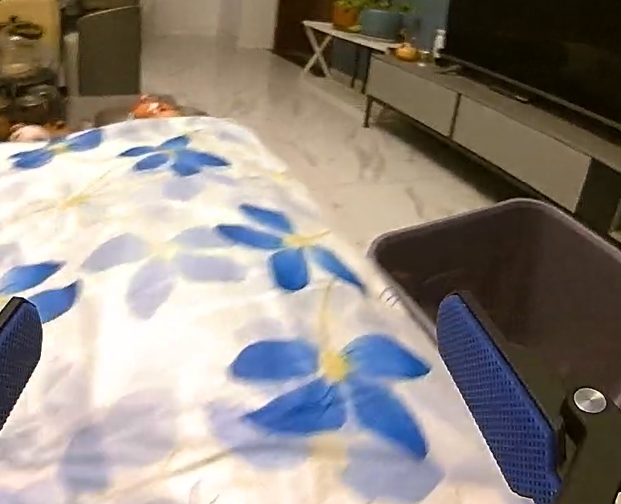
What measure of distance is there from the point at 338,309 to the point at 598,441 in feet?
0.704

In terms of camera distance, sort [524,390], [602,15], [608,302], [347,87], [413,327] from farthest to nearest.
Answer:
1. [347,87]
2. [602,15]
3. [608,302]
4. [413,327]
5. [524,390]

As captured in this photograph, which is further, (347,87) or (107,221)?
(347,87)

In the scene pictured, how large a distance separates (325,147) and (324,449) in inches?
79.32

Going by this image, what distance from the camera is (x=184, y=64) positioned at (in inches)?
127.85

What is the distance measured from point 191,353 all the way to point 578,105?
5.839ft

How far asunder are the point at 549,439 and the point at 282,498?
0.128 metres

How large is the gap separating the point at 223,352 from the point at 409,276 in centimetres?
23.2

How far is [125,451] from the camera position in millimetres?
177

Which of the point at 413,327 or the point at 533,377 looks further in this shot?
the point at 413,327

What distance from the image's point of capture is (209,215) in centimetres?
33.3

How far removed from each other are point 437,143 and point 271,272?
2204 millimetres

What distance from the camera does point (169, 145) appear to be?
43.4 centimetres

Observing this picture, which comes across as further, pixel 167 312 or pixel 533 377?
pixel 167 312

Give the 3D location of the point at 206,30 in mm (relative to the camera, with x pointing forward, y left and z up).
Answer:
(4451, 1014, 2205)

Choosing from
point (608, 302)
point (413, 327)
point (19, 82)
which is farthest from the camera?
point (19, 82)

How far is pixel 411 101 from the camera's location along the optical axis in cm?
205.6

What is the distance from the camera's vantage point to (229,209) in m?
0.345

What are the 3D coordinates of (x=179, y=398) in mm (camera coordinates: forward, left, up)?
(206, 56, -67)

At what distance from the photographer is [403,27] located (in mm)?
2483

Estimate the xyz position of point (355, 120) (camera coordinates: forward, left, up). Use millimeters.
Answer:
(2511, -243, 686)

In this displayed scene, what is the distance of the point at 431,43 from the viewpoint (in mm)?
2413

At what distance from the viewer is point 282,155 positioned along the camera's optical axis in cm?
200.2
